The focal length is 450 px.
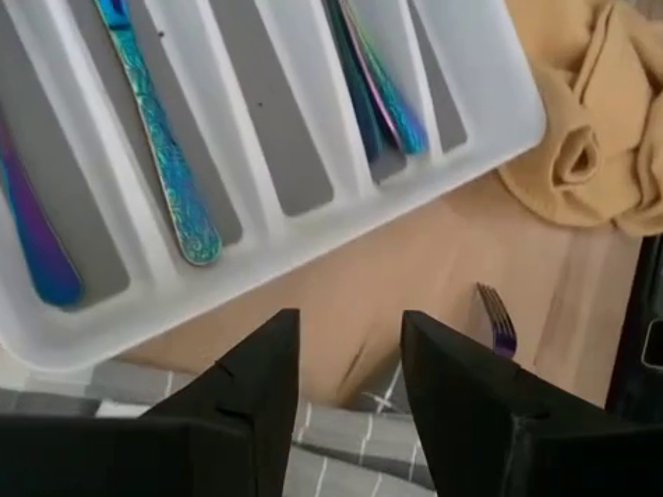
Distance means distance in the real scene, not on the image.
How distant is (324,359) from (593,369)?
0.247 metres

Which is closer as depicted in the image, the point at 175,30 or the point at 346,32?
the point at 175,30

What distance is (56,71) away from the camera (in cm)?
18.4

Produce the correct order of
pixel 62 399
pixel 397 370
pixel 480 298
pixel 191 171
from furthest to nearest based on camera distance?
pixel 480 298, pixel 397 370, pixel 191 171, pixel 62 399

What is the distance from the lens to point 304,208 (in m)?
0.238

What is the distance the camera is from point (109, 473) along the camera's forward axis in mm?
34

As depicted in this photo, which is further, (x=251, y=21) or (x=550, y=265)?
(x=550, y=265)

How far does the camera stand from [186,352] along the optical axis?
0.684 ft

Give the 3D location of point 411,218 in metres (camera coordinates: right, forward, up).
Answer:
(0.049, 0.290, 0.019)

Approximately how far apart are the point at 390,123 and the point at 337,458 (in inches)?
7.30

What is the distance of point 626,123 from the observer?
36.7 cm

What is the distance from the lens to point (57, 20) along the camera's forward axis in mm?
185

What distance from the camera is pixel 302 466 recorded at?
0.214m

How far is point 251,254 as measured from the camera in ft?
0.710

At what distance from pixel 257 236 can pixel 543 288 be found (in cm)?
23.5

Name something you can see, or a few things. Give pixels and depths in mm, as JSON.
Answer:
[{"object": "tray", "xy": [263, 179], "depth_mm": 225}]

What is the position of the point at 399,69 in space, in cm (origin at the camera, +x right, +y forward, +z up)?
(4.0, 27.4, 10.7)

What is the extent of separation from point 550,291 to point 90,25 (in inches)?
13.48
